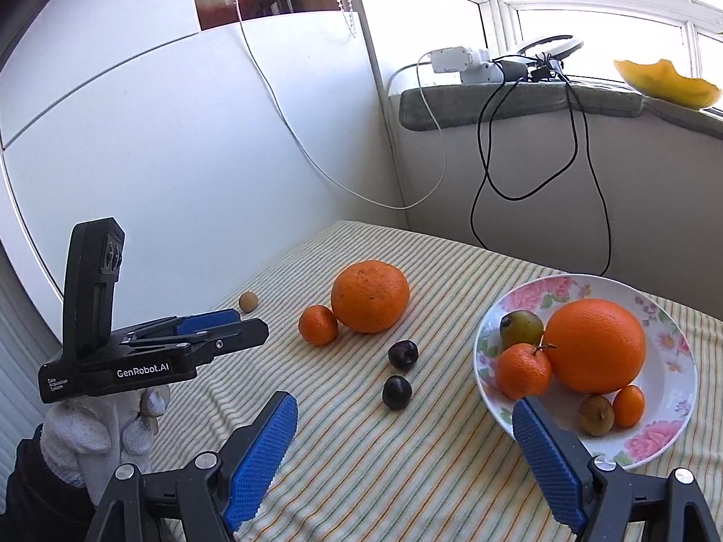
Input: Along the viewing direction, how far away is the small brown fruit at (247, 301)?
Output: 36.0 cm
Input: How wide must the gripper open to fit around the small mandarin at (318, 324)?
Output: 3.9 cm
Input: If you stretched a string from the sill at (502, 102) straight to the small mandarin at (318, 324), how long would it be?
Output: 39.6 cm
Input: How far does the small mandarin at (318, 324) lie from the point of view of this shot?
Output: 28.1 cm
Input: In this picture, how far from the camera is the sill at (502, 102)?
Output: 36.3 cm
